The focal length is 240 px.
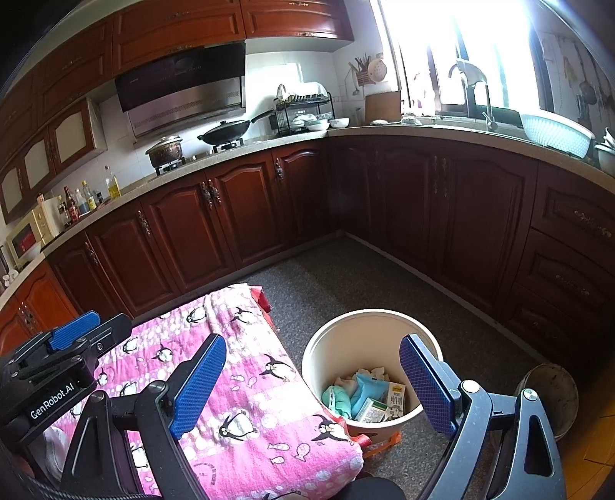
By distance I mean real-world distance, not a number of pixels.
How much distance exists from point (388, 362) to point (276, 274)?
1067mm

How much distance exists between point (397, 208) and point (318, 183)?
0.584 metres

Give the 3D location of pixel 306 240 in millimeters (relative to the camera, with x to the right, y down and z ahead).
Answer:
(-22, -232, 1649)

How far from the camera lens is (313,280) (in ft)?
4.613

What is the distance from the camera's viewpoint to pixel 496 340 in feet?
2.530

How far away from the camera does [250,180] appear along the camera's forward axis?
4.186ft

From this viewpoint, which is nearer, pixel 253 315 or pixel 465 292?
pixel 253 315

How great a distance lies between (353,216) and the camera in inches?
60.86

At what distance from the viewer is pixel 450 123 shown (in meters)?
1.045

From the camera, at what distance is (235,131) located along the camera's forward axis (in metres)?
1.254

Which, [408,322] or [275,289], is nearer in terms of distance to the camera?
[408,322]

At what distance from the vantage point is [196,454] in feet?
0.706

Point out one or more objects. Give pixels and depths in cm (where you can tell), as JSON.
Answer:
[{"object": "dark wooden cabinets", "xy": [423, 207], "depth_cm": 99.3}, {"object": "cloth", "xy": [246, 384], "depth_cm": 31.1}, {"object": "dark round pot", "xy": [554, 399]}, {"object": "trash", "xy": [367, 393], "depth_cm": 50.9}, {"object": "bin", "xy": [319, 346], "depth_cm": 47.7}, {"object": "speckled floor", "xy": [346, 277], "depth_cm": 137.1}]

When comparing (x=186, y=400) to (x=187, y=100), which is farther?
(x=187, y=100)

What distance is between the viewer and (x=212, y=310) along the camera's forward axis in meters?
0.468

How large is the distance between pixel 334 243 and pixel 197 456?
63.42 inches

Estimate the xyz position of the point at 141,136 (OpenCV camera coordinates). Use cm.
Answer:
(-121.1, -98.9, 117.5)

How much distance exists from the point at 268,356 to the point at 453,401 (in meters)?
0.323
